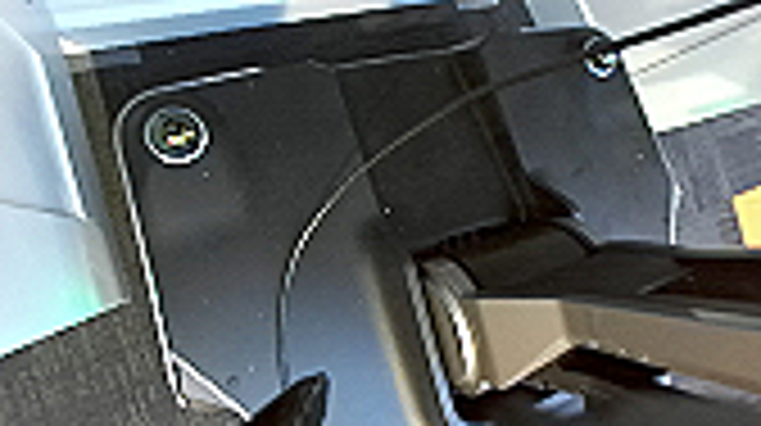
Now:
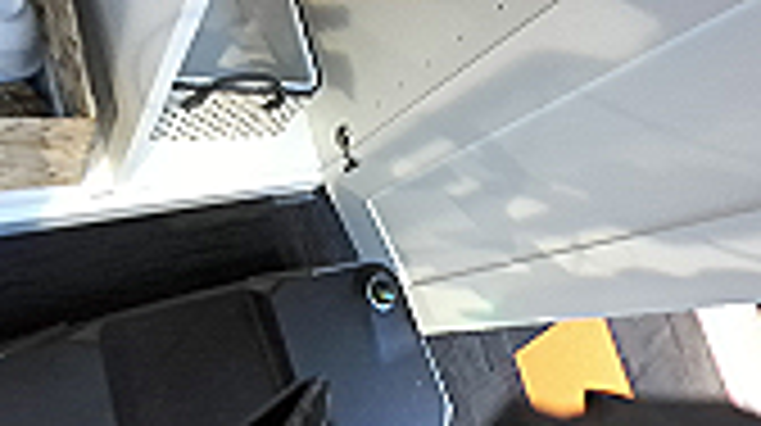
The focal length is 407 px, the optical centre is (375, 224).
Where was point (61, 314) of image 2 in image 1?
hidden
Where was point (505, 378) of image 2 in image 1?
[719, 221]
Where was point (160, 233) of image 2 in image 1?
[351, 34]
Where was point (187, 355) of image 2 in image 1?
[402, 104]
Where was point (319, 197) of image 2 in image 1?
[503, 0]
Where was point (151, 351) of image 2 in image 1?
[370, 96]
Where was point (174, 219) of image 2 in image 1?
[362, 21]
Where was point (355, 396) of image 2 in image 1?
[570, 157]
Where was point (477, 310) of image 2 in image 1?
[722, 87]
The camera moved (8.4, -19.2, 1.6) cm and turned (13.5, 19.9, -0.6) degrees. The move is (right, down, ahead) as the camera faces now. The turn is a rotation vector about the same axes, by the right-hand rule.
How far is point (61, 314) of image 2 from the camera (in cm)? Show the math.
In image 1: hidden, so can't triangulate
Depth by eye ≈ 62.0 cm
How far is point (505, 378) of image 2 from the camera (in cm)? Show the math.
In image 1: (719, 221)
Lens distortion: small
Without the rotation = (719, 221) rotated by (-13.5, -19.9, 0.6) degrees = (530, 313)
Shift in y = 313 - 378 = -65 px
Pixels from centre = 313 - 224 = 89 px
Depth = (focal length × move down - pixels from centre × move ahead) / shift = (407 × (-19.2) - 89 × 1.6) / (-65) = (-7814.4 - 142.4) / (-65) = -7956.8 / (-65) = 122.4 cm
